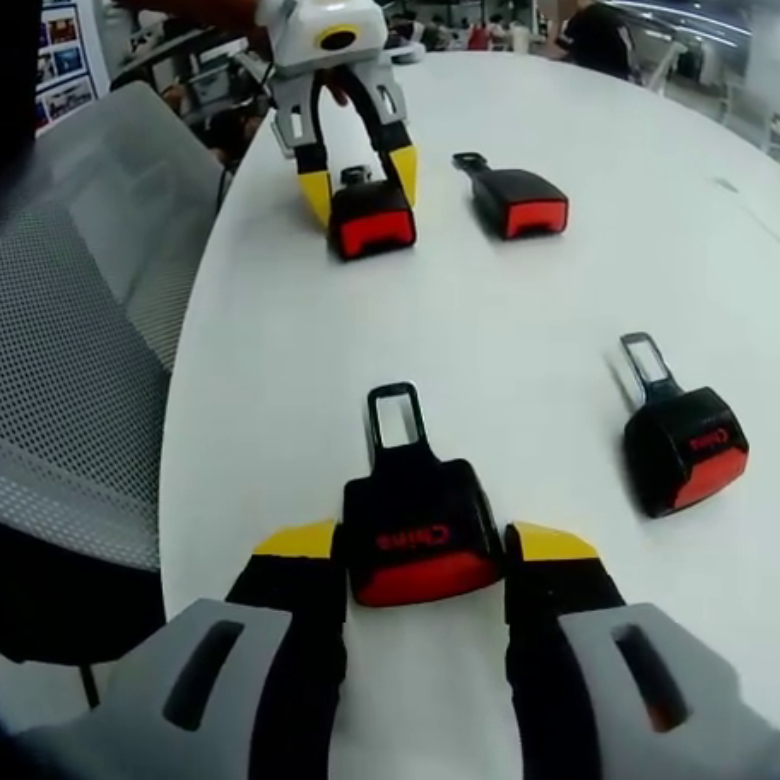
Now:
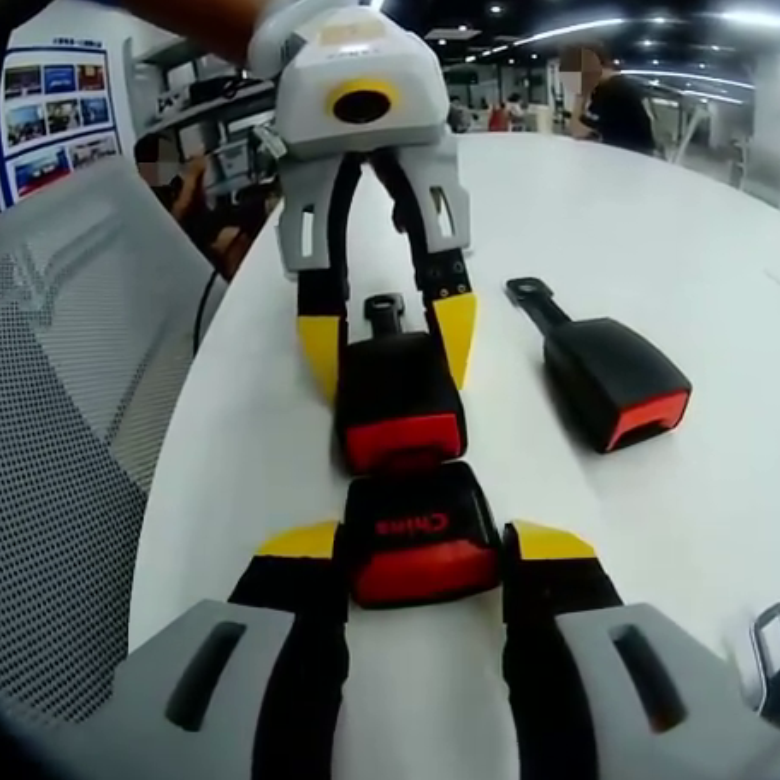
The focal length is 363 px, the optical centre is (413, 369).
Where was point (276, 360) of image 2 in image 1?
[280, 212]
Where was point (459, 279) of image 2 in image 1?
[403, 139]
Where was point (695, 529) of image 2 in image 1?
[579, 289]
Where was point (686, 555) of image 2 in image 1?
[572, 302]
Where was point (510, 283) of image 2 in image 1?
[456, 155]
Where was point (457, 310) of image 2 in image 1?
[405, 156]
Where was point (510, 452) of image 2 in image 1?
[443, 241]
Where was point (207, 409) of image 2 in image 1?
[229, 247]
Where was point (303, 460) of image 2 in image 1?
[304, 257]
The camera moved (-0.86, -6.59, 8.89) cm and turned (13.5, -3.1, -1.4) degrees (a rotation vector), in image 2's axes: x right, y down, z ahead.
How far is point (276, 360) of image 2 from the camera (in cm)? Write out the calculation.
In image 1: (280, 212)
Lens distortion: too large to triangulate
Depth by eye ≈ 23.2 cm
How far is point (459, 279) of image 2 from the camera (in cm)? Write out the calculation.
In image 1: (403, 139)
Lens distortion: too large to triangulate
Depth by eye ≈ 17.4 cm
